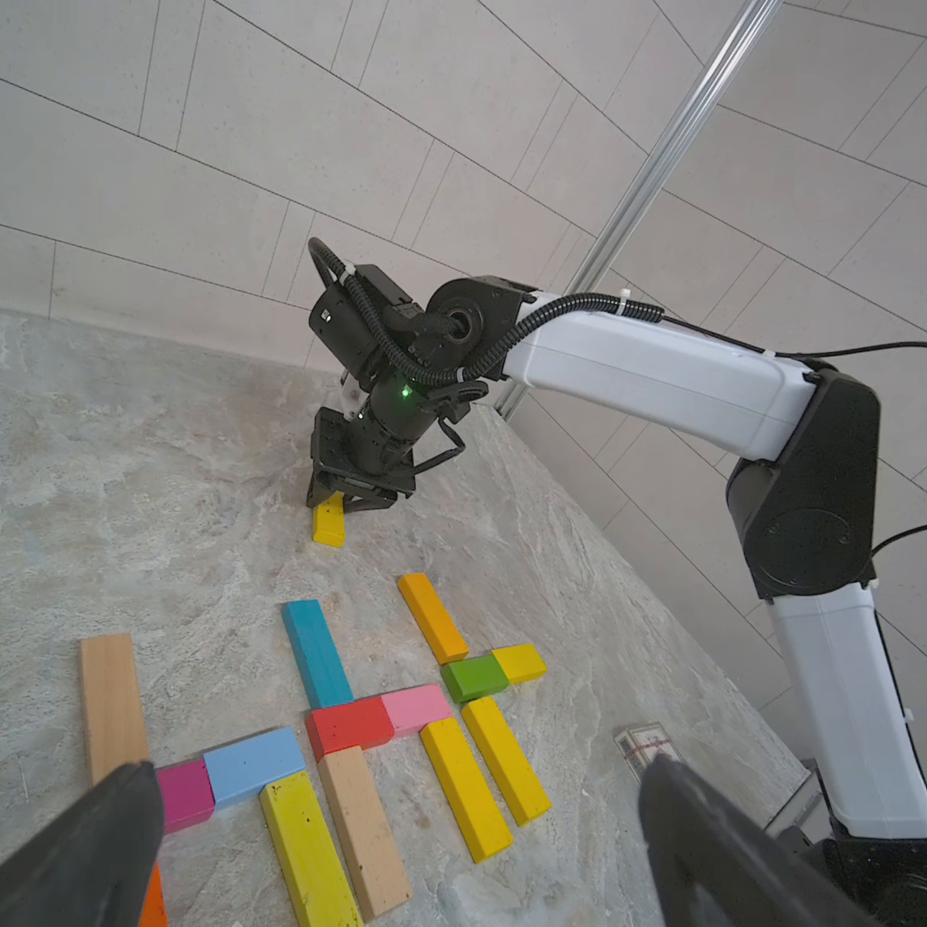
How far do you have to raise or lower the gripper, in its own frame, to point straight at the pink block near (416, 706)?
down: 0.245 metres
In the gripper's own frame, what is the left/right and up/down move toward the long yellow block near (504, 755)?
right: 0.082 metres / down: 0.283 metres
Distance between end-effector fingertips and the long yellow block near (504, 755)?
0.368 metres
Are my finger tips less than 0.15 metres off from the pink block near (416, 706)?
no
